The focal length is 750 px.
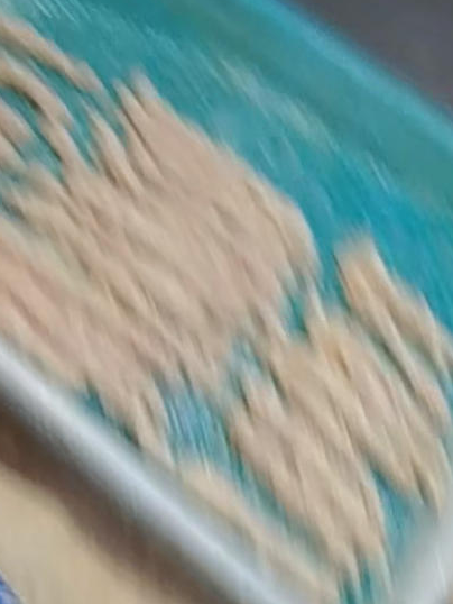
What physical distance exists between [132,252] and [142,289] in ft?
0.100

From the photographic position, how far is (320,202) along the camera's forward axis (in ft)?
2.106

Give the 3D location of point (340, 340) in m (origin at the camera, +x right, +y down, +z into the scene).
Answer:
(0.082, 0.026, 0.559)

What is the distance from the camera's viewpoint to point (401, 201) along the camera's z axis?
2.064ft

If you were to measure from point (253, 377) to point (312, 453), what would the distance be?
0.208ft

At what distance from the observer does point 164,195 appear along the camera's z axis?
1.857 ft

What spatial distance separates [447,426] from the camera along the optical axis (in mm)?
556

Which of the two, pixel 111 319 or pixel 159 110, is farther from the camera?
pixel 159 110

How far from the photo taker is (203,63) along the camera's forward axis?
2.091 ft

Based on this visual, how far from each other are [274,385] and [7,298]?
19.6 cm

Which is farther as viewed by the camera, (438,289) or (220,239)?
(438,289)

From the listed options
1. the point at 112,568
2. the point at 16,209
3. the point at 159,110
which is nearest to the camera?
the point at 112,568

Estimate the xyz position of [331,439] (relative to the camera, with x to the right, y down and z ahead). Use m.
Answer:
(0.071, 0.092, 0.532)

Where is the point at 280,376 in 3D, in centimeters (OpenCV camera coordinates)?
(3.8, 5.1, 54.2)

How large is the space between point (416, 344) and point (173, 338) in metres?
0.184

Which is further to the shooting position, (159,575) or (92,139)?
(92,139)

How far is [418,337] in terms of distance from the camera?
0.574 meters

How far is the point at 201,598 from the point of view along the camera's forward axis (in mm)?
487

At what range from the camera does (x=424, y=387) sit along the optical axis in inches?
22.02

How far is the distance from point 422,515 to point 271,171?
0.961 ft

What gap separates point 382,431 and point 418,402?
37 mm

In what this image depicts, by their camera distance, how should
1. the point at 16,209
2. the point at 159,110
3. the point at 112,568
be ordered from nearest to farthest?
the point at 112,568 < the point at 16,209 < the point at 159,110

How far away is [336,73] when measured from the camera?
2.113ft
